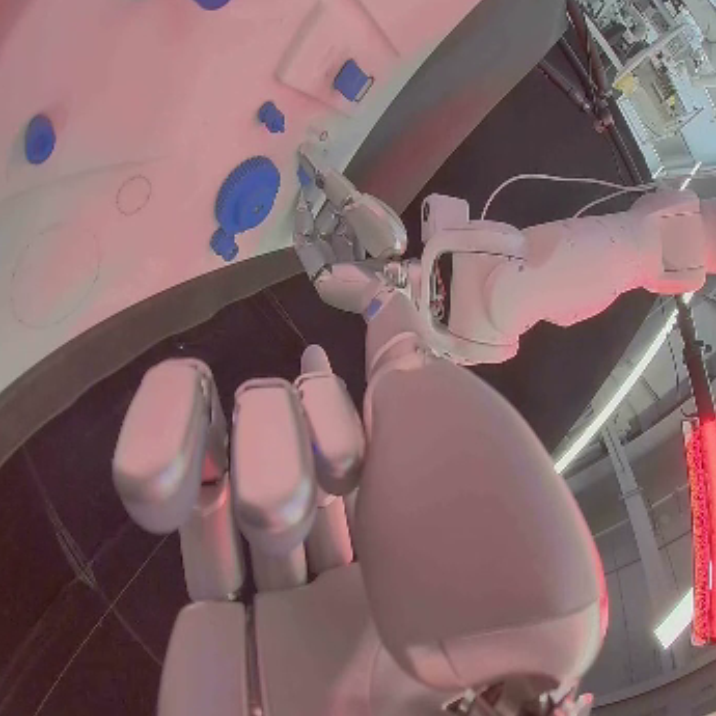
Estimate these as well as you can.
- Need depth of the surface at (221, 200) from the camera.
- 0.202 m.
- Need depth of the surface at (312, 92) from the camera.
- 0.184 m.
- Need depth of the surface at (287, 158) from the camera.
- 0.238 m.
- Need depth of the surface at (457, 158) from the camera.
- 0.632 m.
